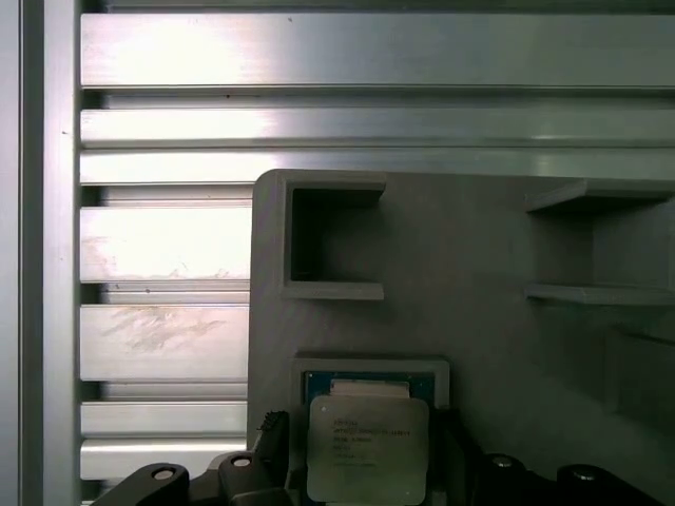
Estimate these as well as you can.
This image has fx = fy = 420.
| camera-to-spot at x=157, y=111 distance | 0.171 metres |
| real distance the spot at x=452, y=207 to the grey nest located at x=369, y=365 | 0.069 metres |
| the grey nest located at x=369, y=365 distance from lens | 0.153 metres |
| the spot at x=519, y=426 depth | 0.164 metres |
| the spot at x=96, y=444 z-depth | 0.169 metres |
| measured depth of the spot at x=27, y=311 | 0.168 metres |
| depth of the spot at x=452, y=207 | 0.165 metres |
